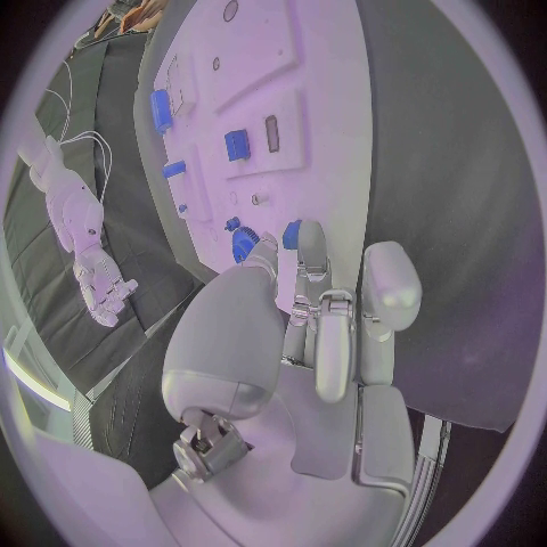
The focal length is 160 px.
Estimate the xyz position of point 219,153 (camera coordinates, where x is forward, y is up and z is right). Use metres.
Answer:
(0.165, 0.122, -0.068)

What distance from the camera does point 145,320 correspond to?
0.936 meters

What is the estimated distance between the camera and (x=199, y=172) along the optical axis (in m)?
0.207

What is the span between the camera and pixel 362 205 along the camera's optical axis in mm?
100

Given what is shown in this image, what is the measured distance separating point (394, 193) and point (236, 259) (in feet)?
0.631

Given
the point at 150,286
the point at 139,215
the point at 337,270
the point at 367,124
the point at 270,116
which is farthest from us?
the point at 150,286

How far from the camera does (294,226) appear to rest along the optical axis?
5.27 inches

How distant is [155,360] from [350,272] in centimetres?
115.2

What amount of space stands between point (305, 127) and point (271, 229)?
9.3 cm

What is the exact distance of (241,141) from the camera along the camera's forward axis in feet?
0.403

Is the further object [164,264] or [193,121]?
[164,264]

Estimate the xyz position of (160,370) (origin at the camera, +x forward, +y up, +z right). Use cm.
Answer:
(72.7, -47.3, -69.4)

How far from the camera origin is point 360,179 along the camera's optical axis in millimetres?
93

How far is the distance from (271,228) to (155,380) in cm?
102.9

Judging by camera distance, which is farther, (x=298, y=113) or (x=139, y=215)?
(x=139, y=215)

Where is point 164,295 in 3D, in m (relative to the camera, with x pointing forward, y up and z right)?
(1.090, -0.142, -0.901)

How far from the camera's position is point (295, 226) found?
0.133 meters

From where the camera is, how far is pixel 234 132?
0.115 m

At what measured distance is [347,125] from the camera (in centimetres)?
8.1

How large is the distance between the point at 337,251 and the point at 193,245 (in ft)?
1.168

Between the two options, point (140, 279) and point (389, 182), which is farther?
point (140, 279)

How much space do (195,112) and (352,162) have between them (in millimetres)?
217

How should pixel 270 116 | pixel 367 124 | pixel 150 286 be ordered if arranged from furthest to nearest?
1. pixel 150 286
2. pixel 270 116
3. pixel 367 124
